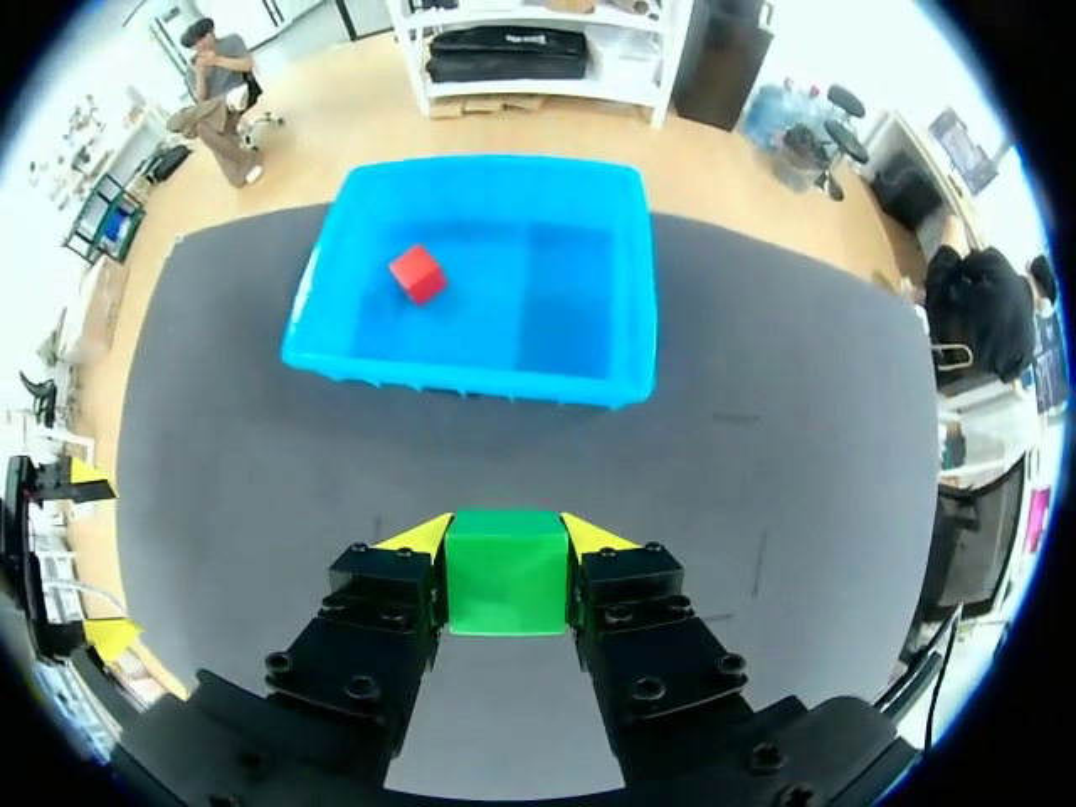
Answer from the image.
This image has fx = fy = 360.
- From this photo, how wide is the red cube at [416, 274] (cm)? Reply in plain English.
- For the red cube at [416, 274], the width is 3.1 centimetres.
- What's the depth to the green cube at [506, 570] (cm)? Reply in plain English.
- The estimated depth of the green cube at [506, 570] from the camera is 9.1 centimetres.
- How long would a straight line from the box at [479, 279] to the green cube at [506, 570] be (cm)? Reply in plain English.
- The straight-line distance between the box and the green cube at [506, 570] is 22.8 centimetres.
